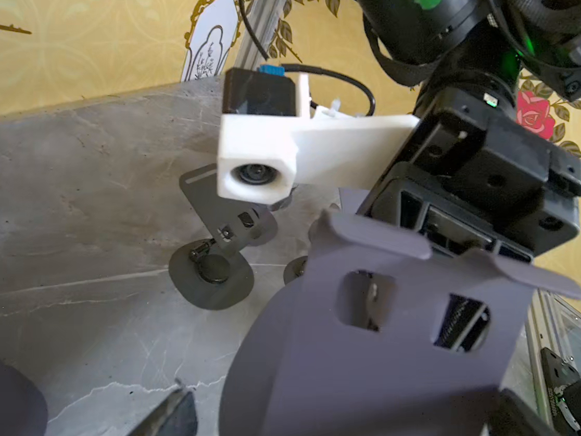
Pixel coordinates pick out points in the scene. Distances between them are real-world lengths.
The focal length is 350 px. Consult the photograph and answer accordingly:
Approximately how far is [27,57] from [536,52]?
0.49 m

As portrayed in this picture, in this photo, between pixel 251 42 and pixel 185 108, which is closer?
pixel 185 108

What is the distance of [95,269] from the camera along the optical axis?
33.3cm

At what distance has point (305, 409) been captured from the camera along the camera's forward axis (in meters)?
0.09

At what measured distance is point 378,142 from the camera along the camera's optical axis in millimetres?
149

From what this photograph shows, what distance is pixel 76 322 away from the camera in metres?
0.30

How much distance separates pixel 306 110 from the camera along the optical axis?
0.524 ft

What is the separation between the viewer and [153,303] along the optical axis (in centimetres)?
33.2

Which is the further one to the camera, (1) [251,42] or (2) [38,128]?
(1) [251,42]

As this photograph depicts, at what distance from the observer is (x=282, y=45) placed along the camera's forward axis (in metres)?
0.76

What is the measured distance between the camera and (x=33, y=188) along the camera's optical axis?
0.36m

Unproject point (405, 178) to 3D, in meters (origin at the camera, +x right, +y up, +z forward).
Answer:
(0.045, 0.014, 0.130)

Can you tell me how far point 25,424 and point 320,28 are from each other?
70.7 cm

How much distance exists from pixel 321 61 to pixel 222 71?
21.1 cm

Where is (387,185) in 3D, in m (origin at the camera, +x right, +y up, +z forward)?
(0.039, 0.012, 0.135)

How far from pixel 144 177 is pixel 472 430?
420 millimetres

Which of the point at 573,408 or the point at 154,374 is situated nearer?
the point at 154,374
